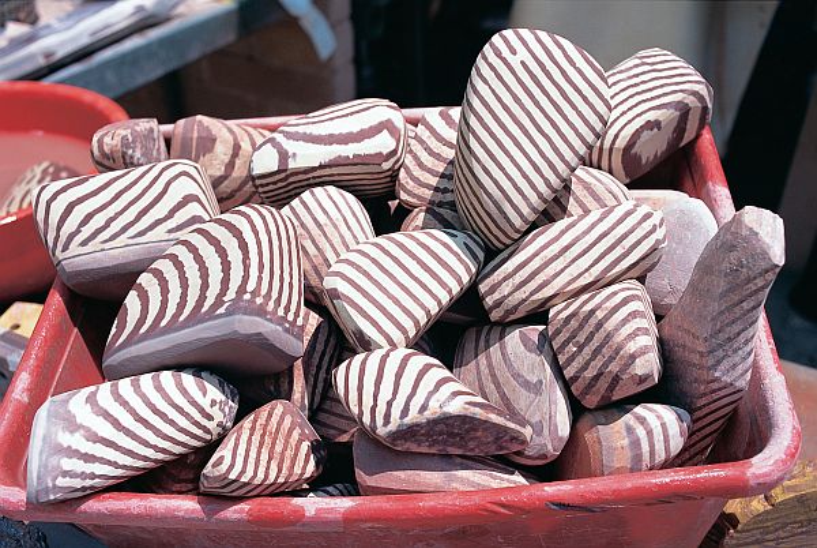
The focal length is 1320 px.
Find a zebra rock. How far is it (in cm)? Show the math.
Position in the image: (721, 325)
Edges: (677, 464), (753, 207)
Span in pixels = sqrt((753 - 677)**2 + (464 - 207)**2) = 268 px
Actual span ~ 14.0 cm
Depth = focal length * actual span / span in pixels = 1320 * 14.0 / 268 = 69.0 cm
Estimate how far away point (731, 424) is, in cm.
73.5
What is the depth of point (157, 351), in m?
0.718
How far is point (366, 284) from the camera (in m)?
0.736
